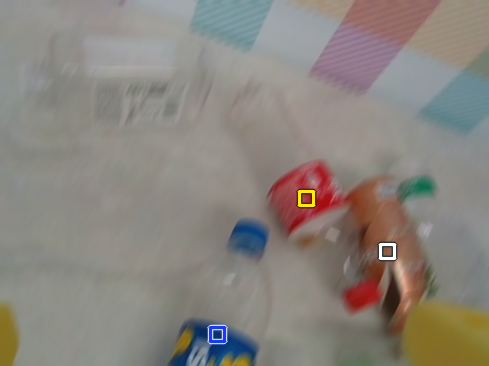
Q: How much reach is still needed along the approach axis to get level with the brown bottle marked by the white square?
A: 207 mm
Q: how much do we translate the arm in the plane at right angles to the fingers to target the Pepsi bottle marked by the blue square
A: Right 7 mm, then down 128 mm
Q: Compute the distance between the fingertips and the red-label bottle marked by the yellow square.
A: 258 mm
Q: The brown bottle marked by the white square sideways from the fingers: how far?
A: Right 158 mm
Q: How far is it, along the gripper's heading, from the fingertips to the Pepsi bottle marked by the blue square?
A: 112 mm
